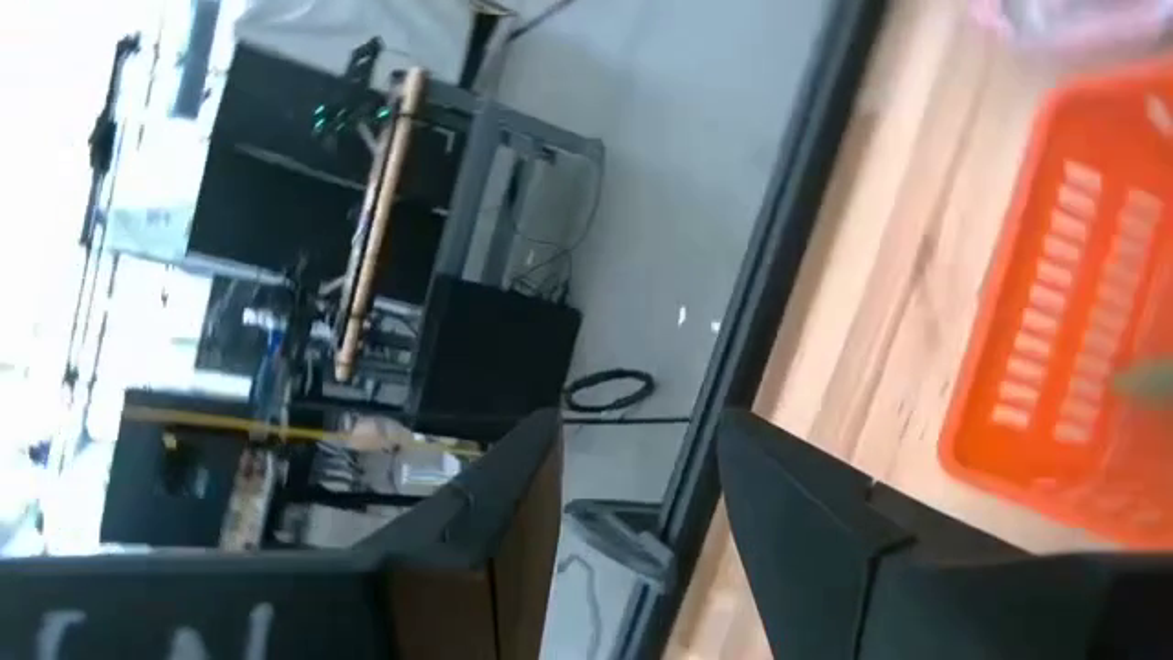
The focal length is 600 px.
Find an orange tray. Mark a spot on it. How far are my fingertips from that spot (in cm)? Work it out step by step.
Where the fingertips would meet: at (646, 439), depth ~ 11.0 cm
Orange tray: at (1052, 442), depth ~ 16.7 cm
Ahead = object depth - fingertip depth = 16.7 - 11.0 = 5.7 cm
Right of the fingertips ~ 12.1 cm
Down from the fingertips ~ 1.1 cm
Straight-line distance = sqrt(ahead**2 + right**2 + down**2) = sqrt(5.7**2 + 12.1**2 + 1.1**2) = 13.4 cm
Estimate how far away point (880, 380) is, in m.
0.247
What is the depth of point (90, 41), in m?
2.321
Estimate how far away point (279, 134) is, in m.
2.369
